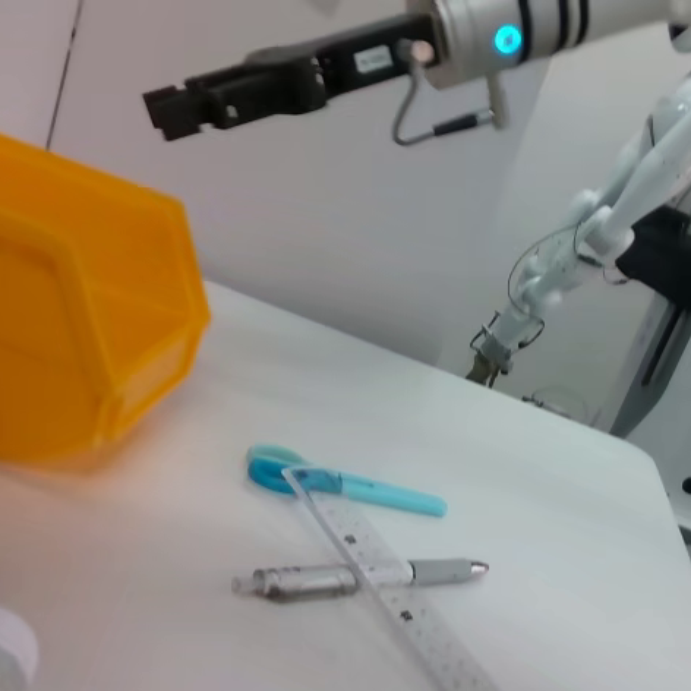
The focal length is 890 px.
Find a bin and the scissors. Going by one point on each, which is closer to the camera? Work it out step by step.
Bin: pixel (53, 337), depth ≈ 38.9 cm
Scissors: pixel (338, 483), depth ≈ 50.3 cm
Depths: 38.9 < 50.3
Closer to the camera: bin
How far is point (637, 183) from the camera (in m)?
1.834
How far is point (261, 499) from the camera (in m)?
0.470
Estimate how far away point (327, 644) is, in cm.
37.8
